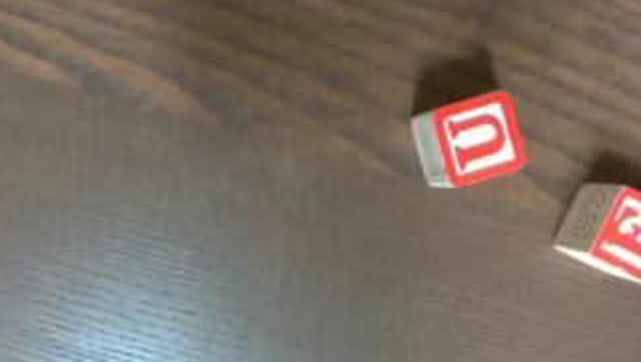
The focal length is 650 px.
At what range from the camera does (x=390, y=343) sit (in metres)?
0.278

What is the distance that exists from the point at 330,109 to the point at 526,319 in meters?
0.123

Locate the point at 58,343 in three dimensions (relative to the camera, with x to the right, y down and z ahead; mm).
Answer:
(-110, 68, 258)

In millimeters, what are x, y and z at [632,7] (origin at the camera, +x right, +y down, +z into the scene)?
(129, -72, 291)

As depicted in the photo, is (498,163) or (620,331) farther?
(620,331)

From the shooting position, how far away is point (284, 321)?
0.271 metres

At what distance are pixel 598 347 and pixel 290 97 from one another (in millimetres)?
172

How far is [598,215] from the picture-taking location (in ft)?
0.870

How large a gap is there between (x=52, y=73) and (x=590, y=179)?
0.751 ft

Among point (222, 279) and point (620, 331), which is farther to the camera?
point (620, 331)

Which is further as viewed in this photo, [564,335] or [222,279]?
[564,335]

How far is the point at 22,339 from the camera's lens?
0.256 meters

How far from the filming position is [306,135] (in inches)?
10.71

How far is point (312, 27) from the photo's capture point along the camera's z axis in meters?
0.272

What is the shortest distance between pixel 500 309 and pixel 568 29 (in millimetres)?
121

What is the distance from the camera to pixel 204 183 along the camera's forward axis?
0.874ft

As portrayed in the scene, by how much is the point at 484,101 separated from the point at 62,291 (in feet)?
0.601

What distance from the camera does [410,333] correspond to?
0.279 meters

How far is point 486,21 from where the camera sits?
0.925 ft

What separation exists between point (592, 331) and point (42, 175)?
24.3cm

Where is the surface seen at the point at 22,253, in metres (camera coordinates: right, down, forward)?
(-0.123, 0.029, 0.256)
